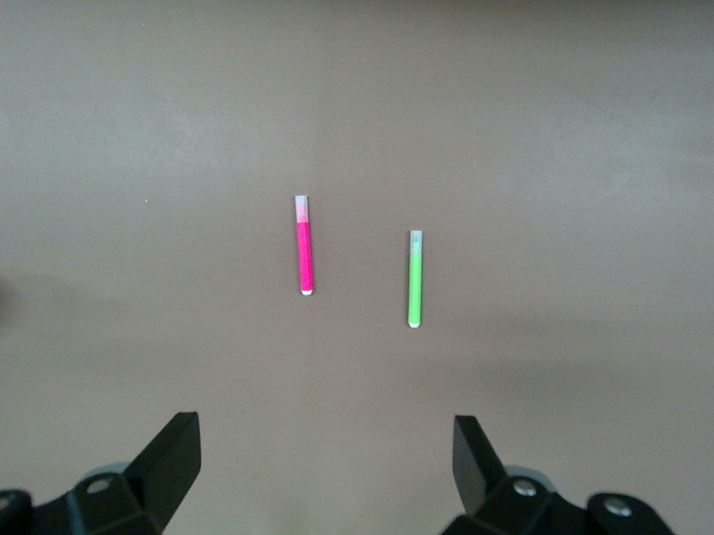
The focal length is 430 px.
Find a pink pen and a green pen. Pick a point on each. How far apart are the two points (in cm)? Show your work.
Pink pen: at (301, 201), depth ≈ 57.1 cm
Green pen: at (415, 236), depth ≈ 57.8 cm
Offset in the image plane ≈ 15.8 cm
Depth offset = 57.8 − 57.1 = 0.7 cm
Total distance = √(offset in the image plane² + depth offset²) = √(15.8² + 0.7²) = 15.8 cm
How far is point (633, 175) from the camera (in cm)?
56.9
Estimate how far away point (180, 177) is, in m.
0.571
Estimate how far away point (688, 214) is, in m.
0.576
